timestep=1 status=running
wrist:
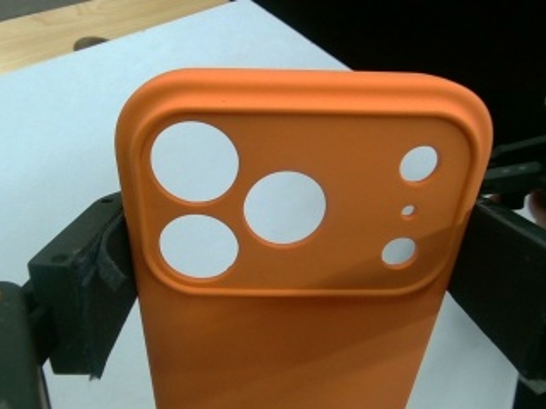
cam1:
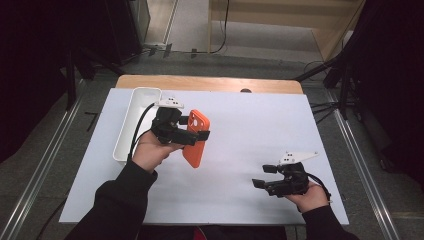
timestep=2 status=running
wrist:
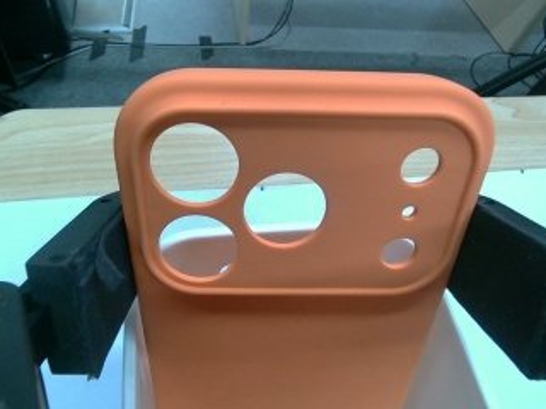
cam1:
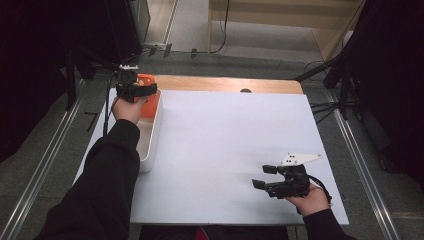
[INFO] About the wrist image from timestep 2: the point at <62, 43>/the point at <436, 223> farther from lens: point at <62, 43>
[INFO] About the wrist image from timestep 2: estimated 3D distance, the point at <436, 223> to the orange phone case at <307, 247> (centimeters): 2.8
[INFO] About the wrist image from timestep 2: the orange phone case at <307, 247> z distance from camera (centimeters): 8.2
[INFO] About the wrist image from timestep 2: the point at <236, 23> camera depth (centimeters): 150.9
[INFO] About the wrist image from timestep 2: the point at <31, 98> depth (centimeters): 118.4
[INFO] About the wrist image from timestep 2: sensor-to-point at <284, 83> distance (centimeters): 6.7
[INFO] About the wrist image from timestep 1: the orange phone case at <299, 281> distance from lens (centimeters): 8.6
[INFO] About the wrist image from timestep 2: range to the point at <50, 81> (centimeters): 124.3
